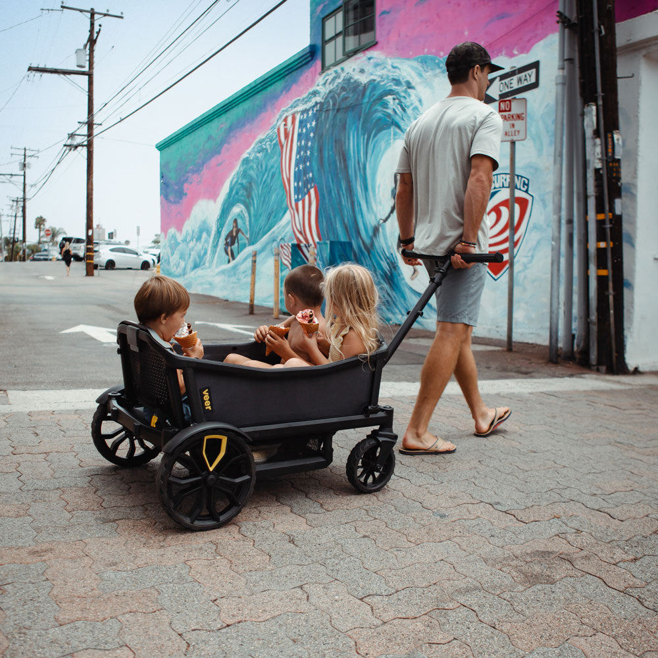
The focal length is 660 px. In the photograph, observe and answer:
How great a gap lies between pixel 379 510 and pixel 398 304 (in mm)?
7849

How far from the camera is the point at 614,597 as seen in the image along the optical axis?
7.28 feet

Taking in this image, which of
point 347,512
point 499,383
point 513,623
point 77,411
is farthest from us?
point 499,383

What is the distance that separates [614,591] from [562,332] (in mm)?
5311

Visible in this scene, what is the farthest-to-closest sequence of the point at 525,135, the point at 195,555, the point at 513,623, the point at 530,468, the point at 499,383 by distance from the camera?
the point at 525,135 → the point at 499,383 → the point at 530,468 → the point at 195,555 → the point at 513,623

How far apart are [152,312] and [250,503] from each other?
0.96 metres

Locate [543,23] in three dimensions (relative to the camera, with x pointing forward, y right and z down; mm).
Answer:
(7824, 2528, -3596)

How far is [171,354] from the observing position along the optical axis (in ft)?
8.26

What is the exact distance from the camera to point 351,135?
467 inches

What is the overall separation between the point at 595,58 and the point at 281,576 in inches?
238

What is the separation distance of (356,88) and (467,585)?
10.8 m

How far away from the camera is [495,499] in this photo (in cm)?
311

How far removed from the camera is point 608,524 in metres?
2.85

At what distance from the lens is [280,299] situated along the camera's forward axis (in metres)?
13.9

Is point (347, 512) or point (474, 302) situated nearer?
point (347, 512)

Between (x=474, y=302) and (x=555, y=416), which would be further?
(x=555, y=416)

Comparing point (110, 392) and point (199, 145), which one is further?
point (199, 145)

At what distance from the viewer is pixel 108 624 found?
1.92 meters

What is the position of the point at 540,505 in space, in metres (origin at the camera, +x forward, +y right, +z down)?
(3.05, 0.97, 0.81)

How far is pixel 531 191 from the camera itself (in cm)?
797

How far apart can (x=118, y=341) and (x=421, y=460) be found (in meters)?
1.75

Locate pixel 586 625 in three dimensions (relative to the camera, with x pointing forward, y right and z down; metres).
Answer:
(2.04, 0.79, 0.91)

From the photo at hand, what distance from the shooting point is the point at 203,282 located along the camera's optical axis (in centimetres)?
1931
